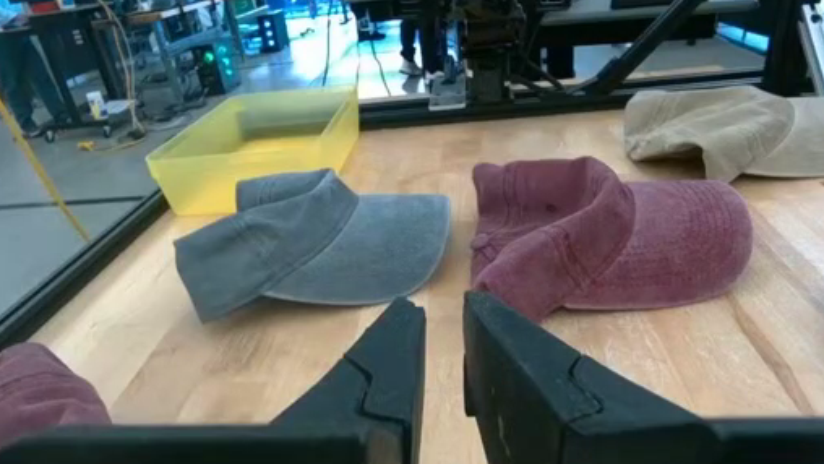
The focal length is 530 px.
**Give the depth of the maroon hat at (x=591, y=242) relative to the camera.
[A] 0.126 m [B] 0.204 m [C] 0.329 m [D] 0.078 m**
C

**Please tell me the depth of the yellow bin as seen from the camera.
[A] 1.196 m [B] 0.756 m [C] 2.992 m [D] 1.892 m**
B

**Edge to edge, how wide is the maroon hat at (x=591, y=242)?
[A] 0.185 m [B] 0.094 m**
B

